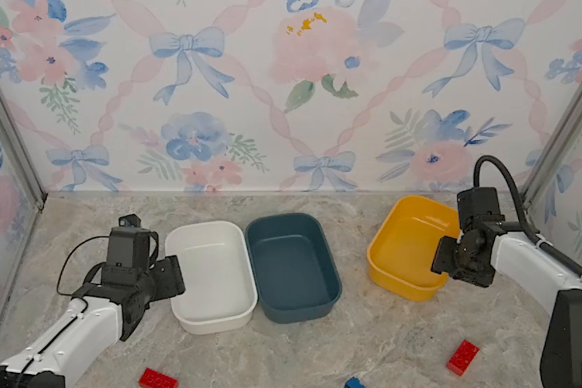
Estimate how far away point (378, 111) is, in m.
1.096
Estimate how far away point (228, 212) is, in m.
1.201
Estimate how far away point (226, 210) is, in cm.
120.2
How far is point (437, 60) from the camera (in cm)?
100.4
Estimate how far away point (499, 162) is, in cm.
78.8
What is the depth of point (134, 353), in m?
0.971
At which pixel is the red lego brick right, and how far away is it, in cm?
(461, 360), 94.3 cm
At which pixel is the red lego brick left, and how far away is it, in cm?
(157, 382), 91.1 cm
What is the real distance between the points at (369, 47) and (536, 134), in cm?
45.3
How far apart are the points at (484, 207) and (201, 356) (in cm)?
55.8
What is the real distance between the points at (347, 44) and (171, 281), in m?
0.560
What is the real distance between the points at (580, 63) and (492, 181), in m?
0.318
